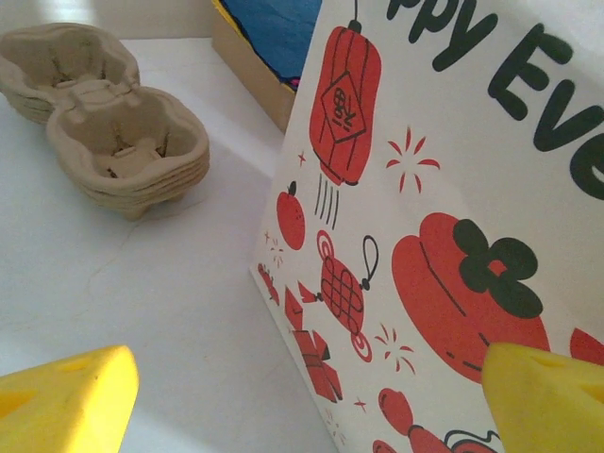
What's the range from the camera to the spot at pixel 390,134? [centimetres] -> Approximately 13.2 cm.
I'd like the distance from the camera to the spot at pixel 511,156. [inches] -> It's roughly 3.8 in from the lens.
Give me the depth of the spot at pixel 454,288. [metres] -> The depth is 0.121 m.
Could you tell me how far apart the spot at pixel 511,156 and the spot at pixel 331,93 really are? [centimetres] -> I'd say 8.2 cm.
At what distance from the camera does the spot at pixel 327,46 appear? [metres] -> It's roughly 0.149 m from the lens.
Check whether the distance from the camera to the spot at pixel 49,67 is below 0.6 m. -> yes
